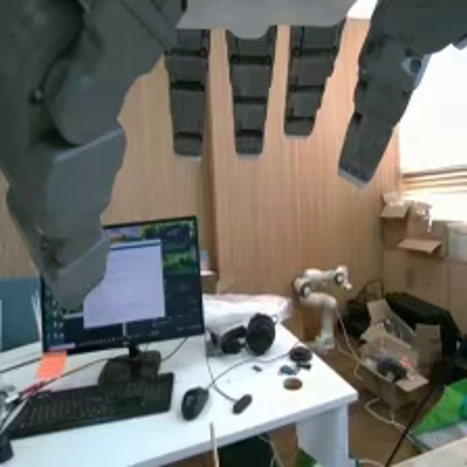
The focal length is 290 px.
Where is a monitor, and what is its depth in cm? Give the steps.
Pixel: (126, 286)
Edges: (42, 300), (200, 288)
Size in pixels = sqrt((200 - 42)^2 + (300 - 288)^2) = 158 px
Physical size ≈ 53.1 cm
Depth = focal length * physical size / size in pixels = 290 * 53.1 / 158 = 97.5 cm
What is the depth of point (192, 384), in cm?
90.4
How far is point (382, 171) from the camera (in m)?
3.194
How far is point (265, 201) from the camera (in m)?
2.717
